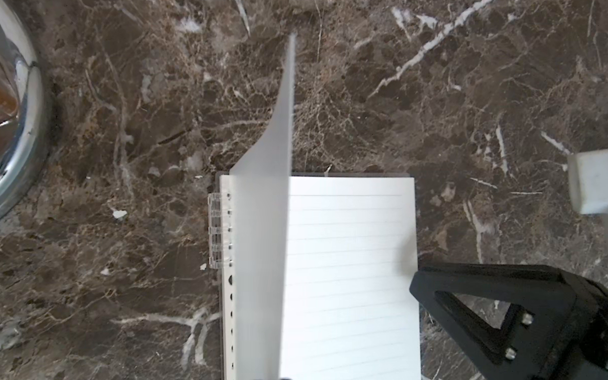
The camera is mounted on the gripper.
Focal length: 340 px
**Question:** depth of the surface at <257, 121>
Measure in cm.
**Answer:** Depth: 22.4 cm.

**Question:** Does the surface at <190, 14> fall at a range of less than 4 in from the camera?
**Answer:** no

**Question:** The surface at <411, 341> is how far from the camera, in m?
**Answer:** Looks like 0.260 m.

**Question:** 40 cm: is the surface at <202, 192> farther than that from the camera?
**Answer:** no

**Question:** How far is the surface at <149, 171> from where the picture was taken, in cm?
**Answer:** I'd say 19.3 cm.

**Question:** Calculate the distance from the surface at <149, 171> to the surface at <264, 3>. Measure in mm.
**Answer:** Close to 131 mm.

